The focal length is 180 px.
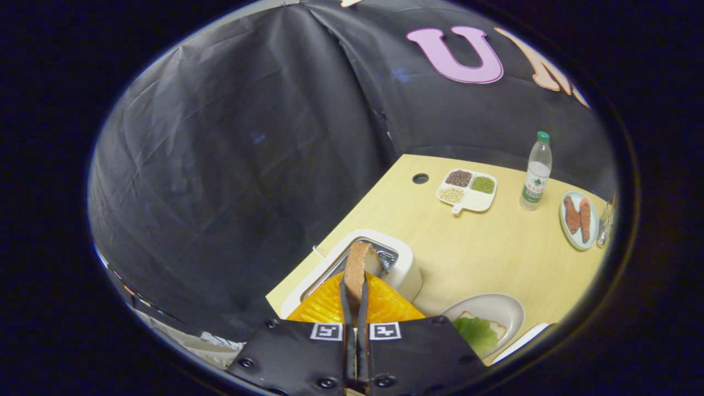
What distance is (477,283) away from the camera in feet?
0.845

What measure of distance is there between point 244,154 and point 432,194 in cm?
61.5

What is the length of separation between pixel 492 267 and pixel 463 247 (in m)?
0.086

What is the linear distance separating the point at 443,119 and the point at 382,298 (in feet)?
2.292

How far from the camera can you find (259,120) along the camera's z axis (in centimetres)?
49.0

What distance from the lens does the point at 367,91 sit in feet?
2.009

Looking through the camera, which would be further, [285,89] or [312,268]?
[285,89]

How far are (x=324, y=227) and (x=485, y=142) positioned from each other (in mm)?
776

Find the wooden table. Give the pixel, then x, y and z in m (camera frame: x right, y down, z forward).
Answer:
(478, 247), at (0.260, 0.104, 0.311)

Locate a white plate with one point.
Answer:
(503, 308)

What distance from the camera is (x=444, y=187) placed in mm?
459

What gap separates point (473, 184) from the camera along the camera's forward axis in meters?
0.430

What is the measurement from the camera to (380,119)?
699 millimetres

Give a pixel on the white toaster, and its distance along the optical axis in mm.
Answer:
[404, 269], 192 mm

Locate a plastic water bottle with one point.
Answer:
[536,173]

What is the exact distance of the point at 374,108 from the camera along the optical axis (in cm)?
67.1

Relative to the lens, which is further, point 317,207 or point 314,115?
point 317,207

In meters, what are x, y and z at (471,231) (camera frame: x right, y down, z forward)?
(0.261, 0.068, 0.347)

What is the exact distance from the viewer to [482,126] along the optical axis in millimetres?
465

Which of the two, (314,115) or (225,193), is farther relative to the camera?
(314,115)

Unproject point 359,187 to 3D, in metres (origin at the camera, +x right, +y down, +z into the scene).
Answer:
(0.012, -0.090, 0.812)
